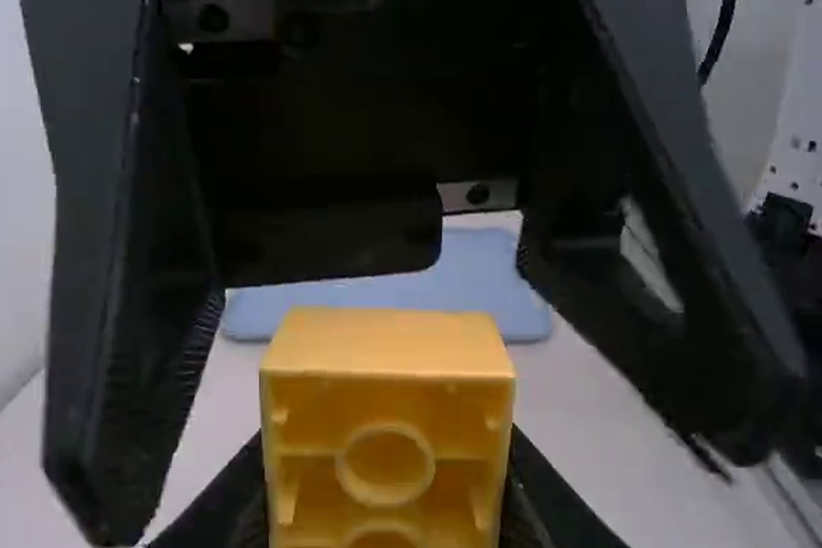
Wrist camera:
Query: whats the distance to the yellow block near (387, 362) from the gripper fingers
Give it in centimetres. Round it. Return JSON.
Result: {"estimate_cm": 3}
